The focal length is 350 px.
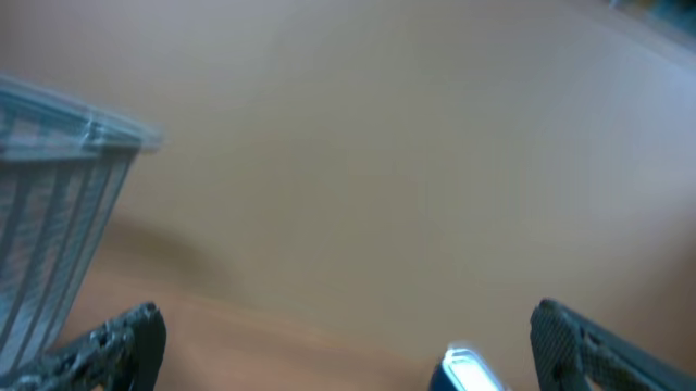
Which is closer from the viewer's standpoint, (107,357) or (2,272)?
(107,357)

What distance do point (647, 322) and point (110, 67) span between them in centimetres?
115.8

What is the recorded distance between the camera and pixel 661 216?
2.416ft

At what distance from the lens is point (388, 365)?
2.107 feet

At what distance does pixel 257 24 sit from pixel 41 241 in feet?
1.474

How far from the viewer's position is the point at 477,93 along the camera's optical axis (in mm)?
645

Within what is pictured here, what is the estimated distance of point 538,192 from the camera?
2.259 ft

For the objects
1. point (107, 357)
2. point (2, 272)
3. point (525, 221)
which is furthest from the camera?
point (525, 221)

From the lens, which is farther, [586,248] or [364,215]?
[586,248]

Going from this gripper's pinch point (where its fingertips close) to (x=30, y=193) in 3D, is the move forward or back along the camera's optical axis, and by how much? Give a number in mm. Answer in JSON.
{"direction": "forward", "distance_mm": 133}

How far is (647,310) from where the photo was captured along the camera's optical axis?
76.3 centimetres

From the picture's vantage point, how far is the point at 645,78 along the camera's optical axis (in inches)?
27.23

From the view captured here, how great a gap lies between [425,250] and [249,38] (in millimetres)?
485

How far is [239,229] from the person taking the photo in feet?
2.027

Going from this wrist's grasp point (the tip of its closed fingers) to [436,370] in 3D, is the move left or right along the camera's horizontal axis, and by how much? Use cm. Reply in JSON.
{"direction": "right", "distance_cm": 13.6}

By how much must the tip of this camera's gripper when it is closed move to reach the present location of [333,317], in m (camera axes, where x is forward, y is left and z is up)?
(0.571, 0.031, -0.196)

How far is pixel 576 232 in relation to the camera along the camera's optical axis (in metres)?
0.712

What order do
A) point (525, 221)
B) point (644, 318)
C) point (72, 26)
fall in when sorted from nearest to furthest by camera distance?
point (72, 26) → point (525, 221) → point (644, 318)

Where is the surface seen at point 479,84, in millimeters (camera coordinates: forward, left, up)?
(643, -236, 205)

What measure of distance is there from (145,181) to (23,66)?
0.778 feet

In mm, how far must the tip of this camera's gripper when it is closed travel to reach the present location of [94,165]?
278

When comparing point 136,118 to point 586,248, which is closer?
point 136,118

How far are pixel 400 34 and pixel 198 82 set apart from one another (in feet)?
1.152

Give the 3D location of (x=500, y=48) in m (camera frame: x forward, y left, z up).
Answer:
(0.641, -0.275, 0.270)

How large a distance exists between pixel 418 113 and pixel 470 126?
10.3 centimetres

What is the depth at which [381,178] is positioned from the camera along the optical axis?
640mm

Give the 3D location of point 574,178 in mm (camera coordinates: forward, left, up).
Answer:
(696, -446, 35)
